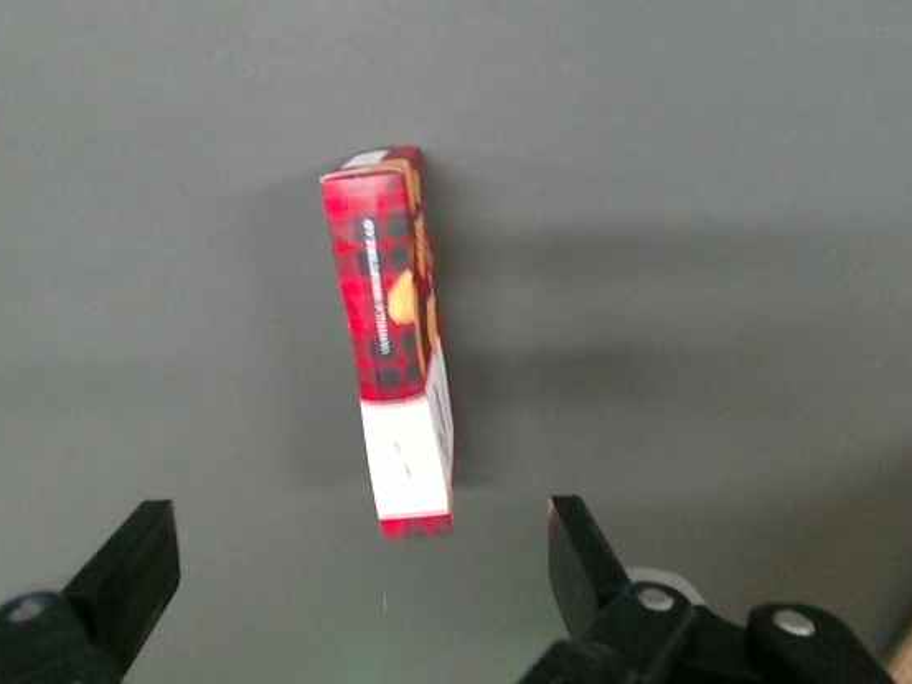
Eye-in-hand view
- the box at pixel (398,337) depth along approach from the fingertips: 6in
